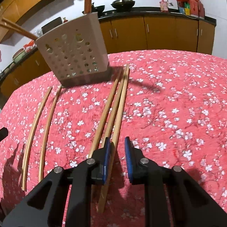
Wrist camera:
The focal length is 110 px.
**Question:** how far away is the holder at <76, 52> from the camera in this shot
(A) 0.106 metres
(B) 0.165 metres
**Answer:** B

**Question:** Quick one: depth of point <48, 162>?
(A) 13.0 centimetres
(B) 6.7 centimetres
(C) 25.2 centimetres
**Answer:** A

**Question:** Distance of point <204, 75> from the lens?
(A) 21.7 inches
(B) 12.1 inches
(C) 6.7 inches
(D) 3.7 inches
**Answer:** C

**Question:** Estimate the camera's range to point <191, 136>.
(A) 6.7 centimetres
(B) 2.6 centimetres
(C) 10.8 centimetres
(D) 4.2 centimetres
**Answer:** C

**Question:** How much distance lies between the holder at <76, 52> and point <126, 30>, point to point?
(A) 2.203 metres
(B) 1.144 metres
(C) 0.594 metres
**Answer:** B

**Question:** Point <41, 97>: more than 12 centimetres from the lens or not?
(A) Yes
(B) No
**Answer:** A

